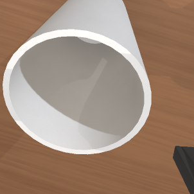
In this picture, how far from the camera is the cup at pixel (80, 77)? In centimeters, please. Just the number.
20.1
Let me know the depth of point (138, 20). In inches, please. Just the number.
9.0
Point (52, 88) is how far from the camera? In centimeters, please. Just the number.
18.0
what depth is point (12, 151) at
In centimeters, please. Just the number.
32.0
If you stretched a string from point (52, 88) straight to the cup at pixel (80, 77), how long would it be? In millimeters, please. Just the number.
28
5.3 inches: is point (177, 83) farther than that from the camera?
yes
